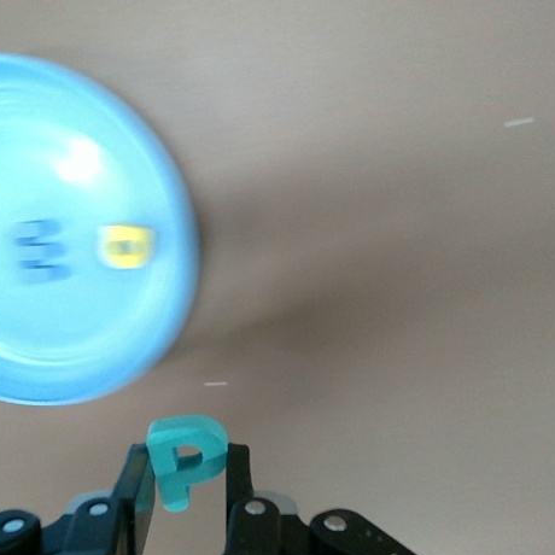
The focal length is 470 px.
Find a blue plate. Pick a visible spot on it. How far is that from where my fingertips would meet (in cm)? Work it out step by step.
Where the fingertips would meet: pixel (188, 471), depth ≈ 16.4 cm
Blue plate: pixel (16, 220), depth ≈ 27.4 cm
Forward = object depth − fingertip depth = 27.4 − 16.4 = 11.0 cm
Right of the fingertips ≈ -10.8 cm
Down from the fingertips ≈ -10.6 cm
Distance = √(forward² + right² + down²) = √(11.0² + (-10.8)² + (-10.6)²) = 18.7 cm
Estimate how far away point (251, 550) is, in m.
0.095
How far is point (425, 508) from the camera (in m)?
0.329
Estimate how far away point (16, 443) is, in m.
0.332
